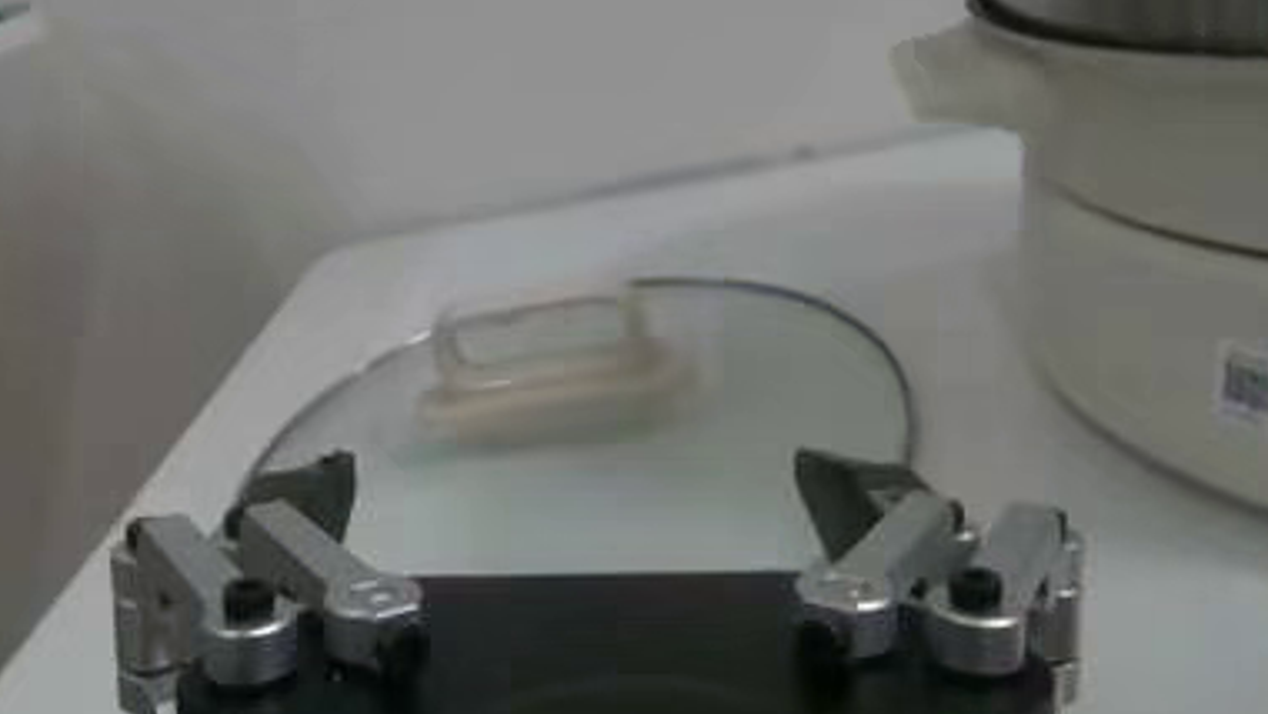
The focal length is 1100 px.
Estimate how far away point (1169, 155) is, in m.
0.30
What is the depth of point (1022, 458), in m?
0.38
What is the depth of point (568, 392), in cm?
44.9
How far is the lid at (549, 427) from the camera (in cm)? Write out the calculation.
True size ≈ 28.2 cm
Edges: (284, 436), (908, 417)
Size in pixels = √((908 - 284)² + (436 - 417)²) = 624 px
Depth = focal length · true size / size in pixels = 1100 · 28.2 / 624 = 49.7 cm
